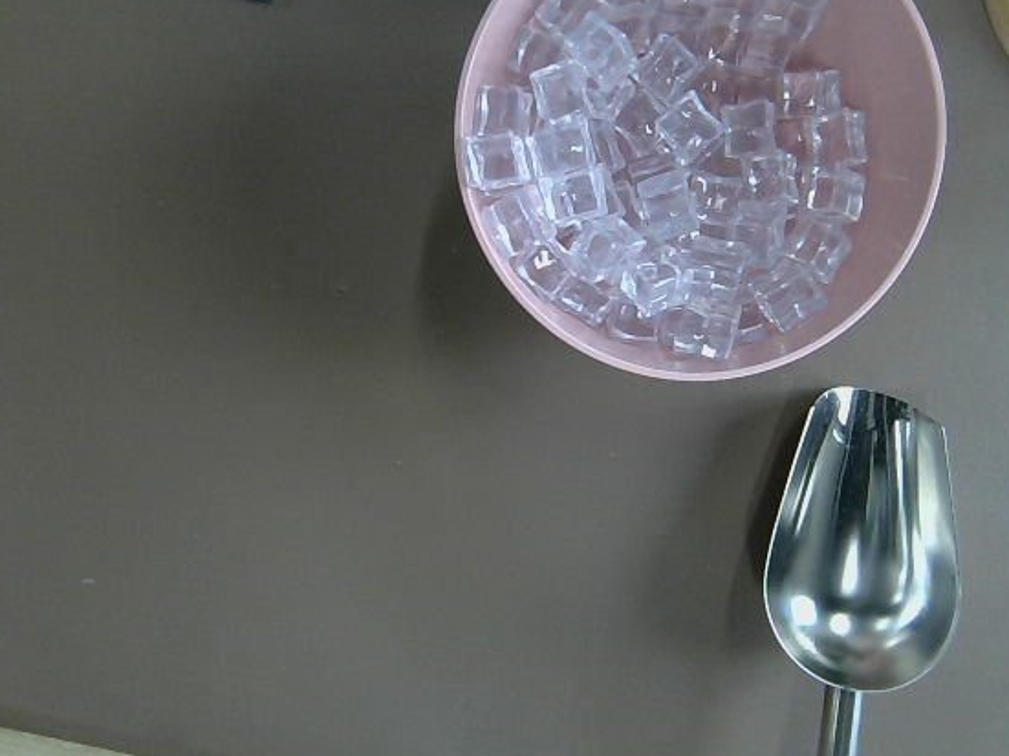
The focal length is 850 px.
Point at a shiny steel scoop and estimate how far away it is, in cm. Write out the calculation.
Pixel: (861, 592)
Endpoints: (766, 600), (958, 600)
Span in the image = 958 − 766 = 192 px
Real span ≈ 9.6 cm
Depth = focal length × real span / span in the image = 850 × 9.6 / 192 = 42.5 cm
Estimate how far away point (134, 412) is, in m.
0.444
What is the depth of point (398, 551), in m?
0.451
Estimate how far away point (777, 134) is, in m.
0.397
